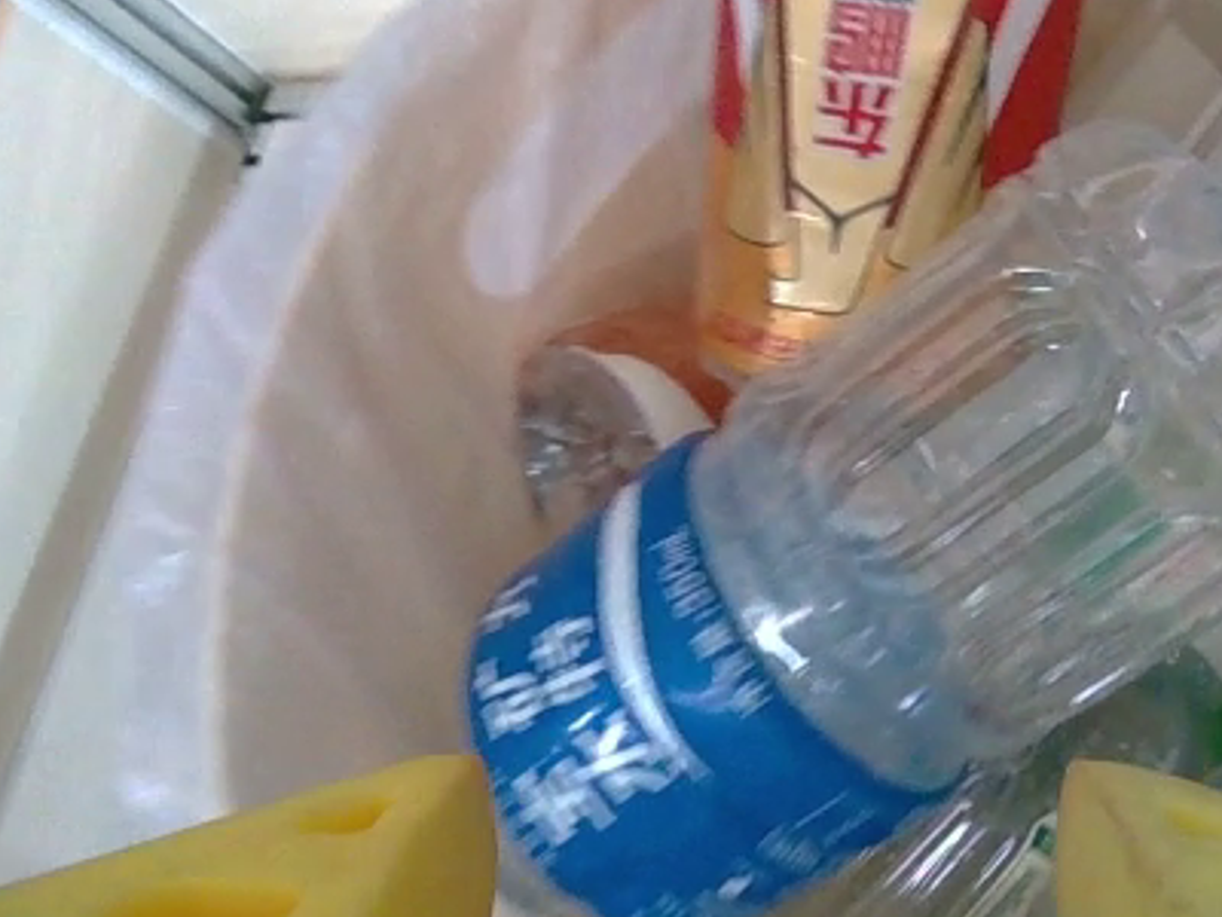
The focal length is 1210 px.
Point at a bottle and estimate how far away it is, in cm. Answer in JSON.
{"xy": [1092, 435], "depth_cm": 13.4}
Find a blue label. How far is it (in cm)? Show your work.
Location: (673, 793)
Endpoints: (544, 556), (782, 898)
Size in pixels = √((782 - 544)² + (898 - 556)²) = 417 px
Real size ≈ 5.6 cm
Distance = focal length × real size / size in pixels = 1210 × 5.6 / 417 = 16.2 cm
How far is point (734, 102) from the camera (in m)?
0.19
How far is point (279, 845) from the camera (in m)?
0.07
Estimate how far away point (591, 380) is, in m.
0.23
